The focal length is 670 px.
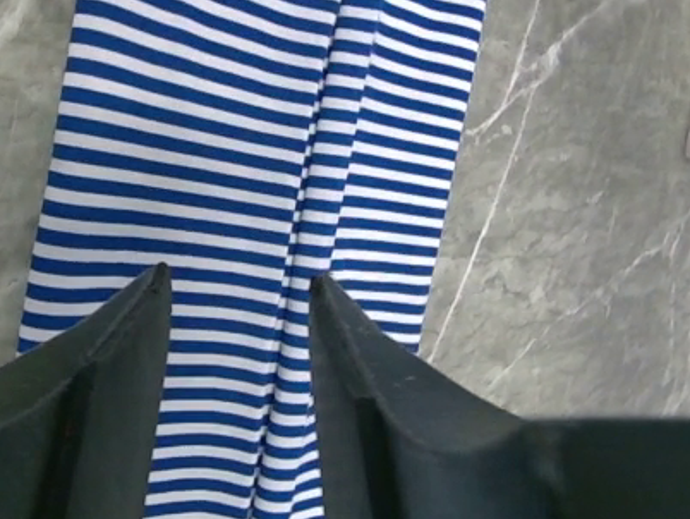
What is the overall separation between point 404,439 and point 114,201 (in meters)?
0.192

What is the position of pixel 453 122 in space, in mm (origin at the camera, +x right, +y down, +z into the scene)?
(52, -67, 331)

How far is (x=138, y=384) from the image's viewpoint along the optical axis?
111 millimetres

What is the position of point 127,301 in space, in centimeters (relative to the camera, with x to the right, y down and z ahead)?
(-3.9, 0.8, 11.8)

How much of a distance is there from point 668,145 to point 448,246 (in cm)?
23.1

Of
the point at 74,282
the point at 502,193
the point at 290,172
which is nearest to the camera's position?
the point at 74,282

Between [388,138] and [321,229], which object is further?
[388,138]

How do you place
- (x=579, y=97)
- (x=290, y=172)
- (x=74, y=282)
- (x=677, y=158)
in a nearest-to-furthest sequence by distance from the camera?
(x=74, y=282) → (x=290, y=172) → (x=579, y=97) → (x=677, y=158)

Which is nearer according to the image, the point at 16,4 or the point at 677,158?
the point at 16,4

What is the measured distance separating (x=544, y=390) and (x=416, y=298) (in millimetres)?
158

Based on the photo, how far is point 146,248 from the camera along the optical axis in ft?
0.795

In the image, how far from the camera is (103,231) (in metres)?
0.230

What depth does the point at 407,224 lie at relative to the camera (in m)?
0.325

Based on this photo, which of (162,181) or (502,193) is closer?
(162,181)

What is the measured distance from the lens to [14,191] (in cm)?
21.2

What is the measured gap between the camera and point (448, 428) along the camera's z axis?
73 mm

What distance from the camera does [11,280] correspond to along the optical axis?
21.7cm

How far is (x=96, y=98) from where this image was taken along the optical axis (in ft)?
0.719

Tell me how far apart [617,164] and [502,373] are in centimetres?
15.9

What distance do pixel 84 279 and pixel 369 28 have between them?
154 mm

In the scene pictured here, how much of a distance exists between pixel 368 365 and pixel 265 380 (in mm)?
194

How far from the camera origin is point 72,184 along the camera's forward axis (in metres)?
0.220

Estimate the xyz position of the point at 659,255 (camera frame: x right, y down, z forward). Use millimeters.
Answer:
(227, -4, 516)
